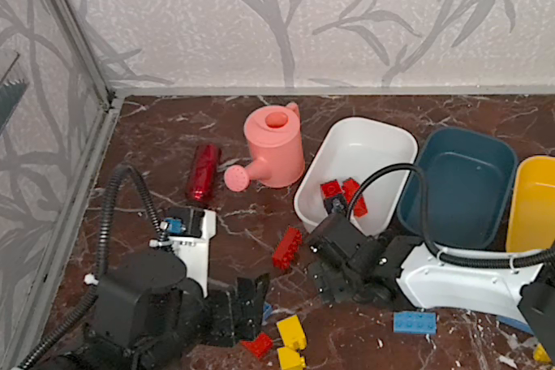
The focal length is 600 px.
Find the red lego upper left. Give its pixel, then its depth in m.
(283, 257), 0.965 m
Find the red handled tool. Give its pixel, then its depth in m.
(204, 170), 1.063 m
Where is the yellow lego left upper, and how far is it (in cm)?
(293, 335), 87.6 cm
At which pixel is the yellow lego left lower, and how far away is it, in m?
(292, 364), 0.860 m
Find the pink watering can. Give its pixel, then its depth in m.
(273, 133), 1.016 m
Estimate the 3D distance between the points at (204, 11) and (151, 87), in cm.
24.6
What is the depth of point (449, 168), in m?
1.099
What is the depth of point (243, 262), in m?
0.988
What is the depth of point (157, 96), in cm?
122.4
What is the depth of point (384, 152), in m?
1.098
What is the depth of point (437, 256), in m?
0.644
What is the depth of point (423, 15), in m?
1.134
